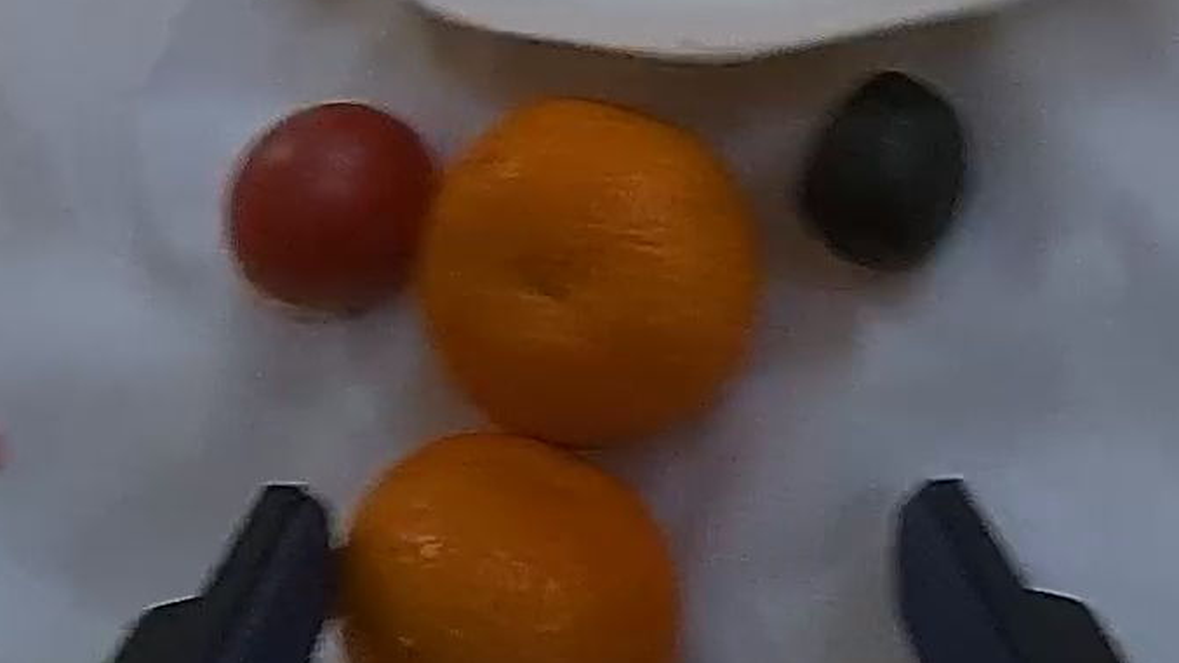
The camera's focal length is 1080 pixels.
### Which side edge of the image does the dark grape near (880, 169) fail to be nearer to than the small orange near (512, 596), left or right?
Left

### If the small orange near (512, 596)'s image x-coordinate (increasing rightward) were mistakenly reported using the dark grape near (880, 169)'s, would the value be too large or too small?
Too large

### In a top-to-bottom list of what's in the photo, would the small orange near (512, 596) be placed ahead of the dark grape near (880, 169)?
No

